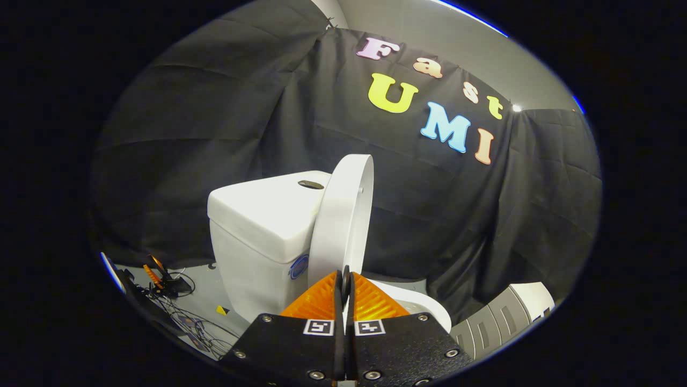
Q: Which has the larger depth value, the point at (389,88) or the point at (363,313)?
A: point at (389,88)
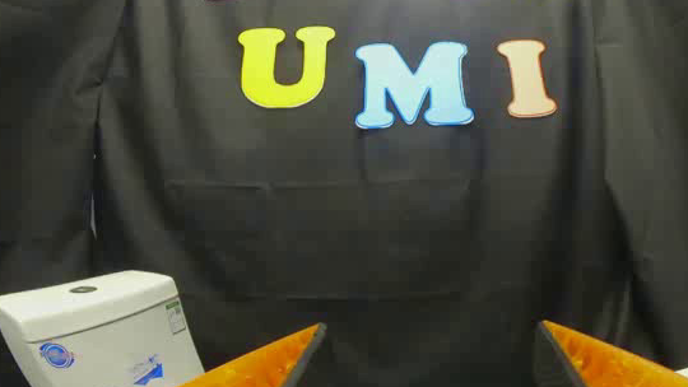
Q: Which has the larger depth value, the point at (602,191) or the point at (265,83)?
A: point at (265,83)
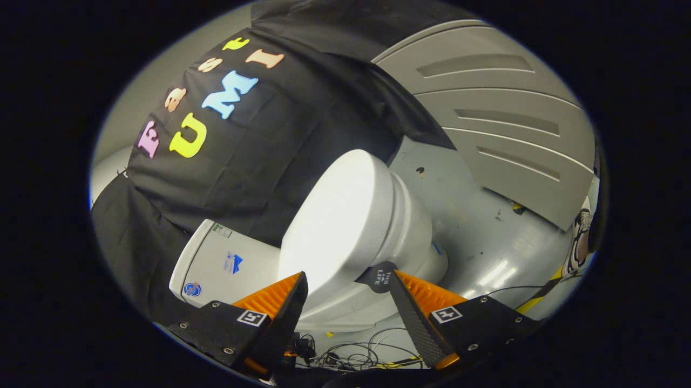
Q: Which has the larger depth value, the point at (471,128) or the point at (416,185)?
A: point at (416,185)
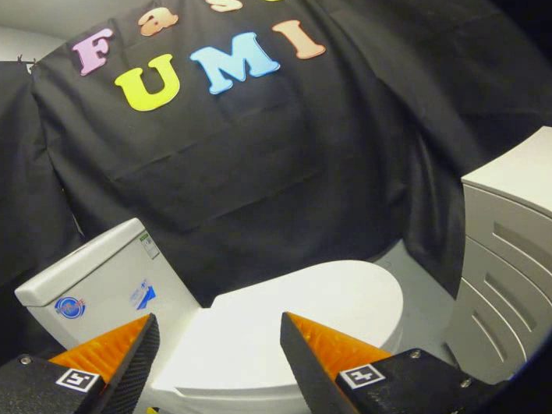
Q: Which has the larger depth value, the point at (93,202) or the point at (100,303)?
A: point at (93,202)
